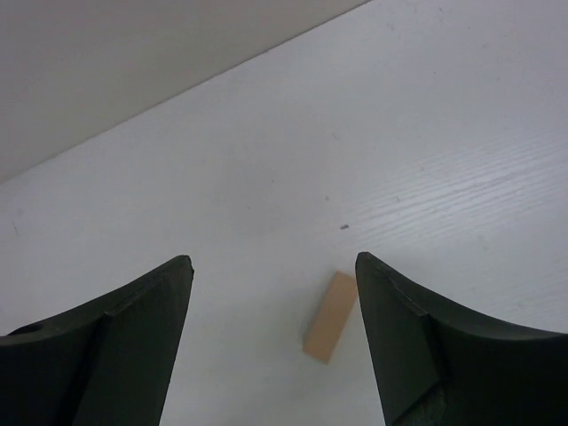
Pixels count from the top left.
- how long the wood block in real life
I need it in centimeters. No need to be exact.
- Around 7 centimeters
